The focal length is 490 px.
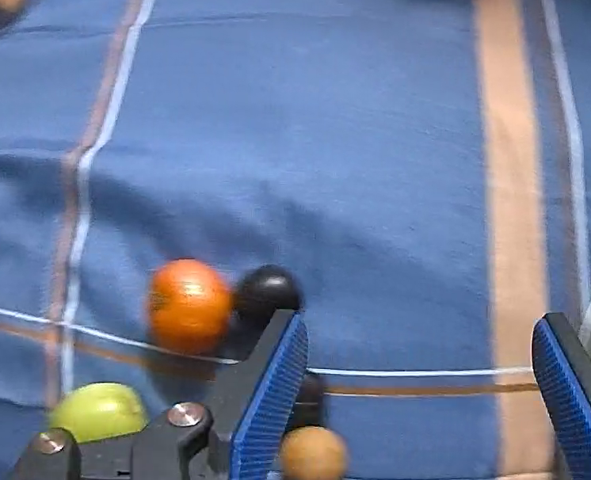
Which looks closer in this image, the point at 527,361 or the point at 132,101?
the point at 527,361

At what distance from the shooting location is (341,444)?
0.584 feet

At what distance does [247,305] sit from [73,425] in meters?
0.089

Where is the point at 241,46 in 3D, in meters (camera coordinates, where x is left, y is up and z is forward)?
(0.032, 0.101, 0.245)

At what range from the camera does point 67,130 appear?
0.804 ft

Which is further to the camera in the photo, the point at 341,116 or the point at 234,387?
the point at 341,116

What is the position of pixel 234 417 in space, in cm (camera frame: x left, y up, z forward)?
(1.2, -3.2, 8.4)

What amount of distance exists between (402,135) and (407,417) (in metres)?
0.126

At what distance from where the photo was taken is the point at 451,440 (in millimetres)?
183

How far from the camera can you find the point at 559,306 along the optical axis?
7.48 inches

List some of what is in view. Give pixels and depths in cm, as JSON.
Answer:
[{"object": "brown fruit", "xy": [314, 459], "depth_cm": 17.1}, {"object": "blue checked cloth", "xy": [328, 126], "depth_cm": 22.5}, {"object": "green fruit", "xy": [100, 411], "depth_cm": 17.3}, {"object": "dark plum", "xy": [268, 292], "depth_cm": 18.7}]

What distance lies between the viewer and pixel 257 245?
8.43 inches

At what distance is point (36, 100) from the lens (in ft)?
0.835

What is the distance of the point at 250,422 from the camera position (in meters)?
0.085

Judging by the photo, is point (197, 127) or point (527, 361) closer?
point (527, 361)

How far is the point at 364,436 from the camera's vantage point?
189 mm

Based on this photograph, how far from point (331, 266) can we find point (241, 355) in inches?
2.15

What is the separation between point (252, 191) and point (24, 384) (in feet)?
0.501
